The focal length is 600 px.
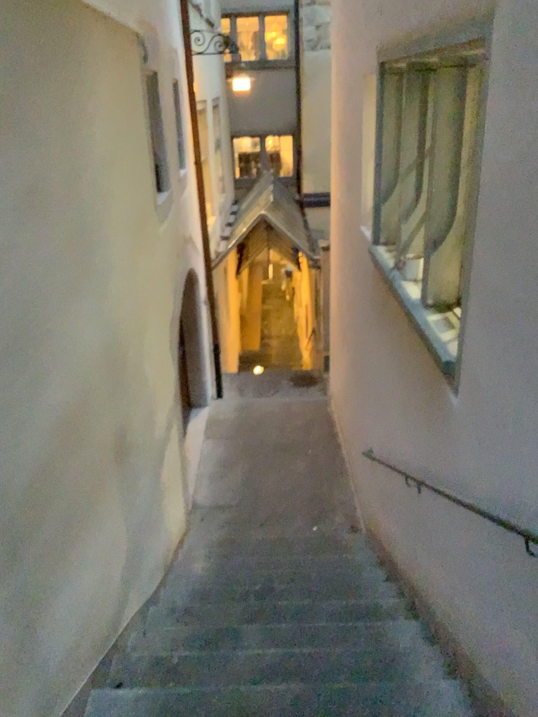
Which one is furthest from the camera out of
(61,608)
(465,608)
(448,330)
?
(448,330)

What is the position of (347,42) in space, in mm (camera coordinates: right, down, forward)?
(647, -2507, 4852)

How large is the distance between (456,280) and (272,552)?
2.82m

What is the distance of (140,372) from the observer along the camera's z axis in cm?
362

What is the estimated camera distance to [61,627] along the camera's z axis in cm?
217

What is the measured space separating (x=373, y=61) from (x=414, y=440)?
9.14ft

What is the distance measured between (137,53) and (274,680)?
3.72 m

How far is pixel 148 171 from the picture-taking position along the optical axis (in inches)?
162

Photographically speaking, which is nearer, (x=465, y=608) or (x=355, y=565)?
(x=465, y=608)

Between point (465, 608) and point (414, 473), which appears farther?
point (414, 473)

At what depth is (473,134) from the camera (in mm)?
2701

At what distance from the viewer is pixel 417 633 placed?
122 inches

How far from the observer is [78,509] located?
2383 mm

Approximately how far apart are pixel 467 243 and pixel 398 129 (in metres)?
1.82

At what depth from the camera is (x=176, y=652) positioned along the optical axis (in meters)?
2.90

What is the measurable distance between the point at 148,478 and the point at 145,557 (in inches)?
18.5

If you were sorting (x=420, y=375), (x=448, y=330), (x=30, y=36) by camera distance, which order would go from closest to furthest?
(x=30, y=36) → (x=448, y=330) → (x=420, y=375)

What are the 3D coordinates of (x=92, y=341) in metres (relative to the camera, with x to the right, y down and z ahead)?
(-0.77, -0.04, 2.63)

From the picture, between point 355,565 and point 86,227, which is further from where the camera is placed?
point 355,565

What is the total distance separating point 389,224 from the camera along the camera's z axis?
4.08 meters

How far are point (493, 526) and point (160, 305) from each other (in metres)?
2.89

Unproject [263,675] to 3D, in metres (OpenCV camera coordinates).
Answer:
(-0.02, 1.42, 2.61)

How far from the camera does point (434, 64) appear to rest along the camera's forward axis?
3.13 metres
